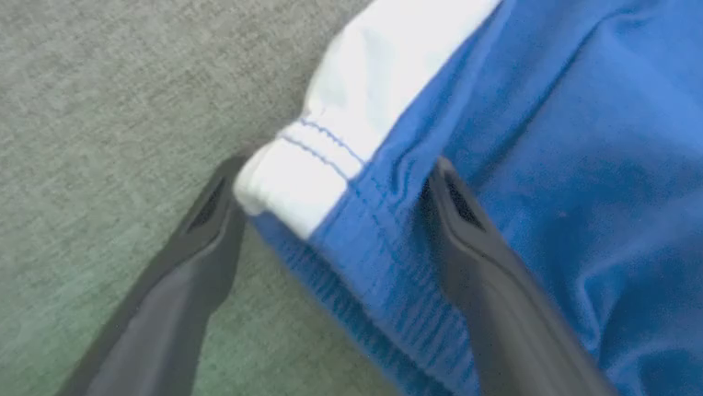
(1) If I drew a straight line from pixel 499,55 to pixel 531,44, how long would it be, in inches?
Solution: 0.3 in
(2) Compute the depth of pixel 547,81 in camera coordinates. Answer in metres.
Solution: 0.103 m
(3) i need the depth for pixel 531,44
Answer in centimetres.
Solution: 10.7 cm
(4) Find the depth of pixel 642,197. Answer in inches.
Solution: 4.2 in
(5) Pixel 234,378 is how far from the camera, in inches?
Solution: 3.8 in
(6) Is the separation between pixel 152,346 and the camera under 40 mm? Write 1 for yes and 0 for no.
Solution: 0
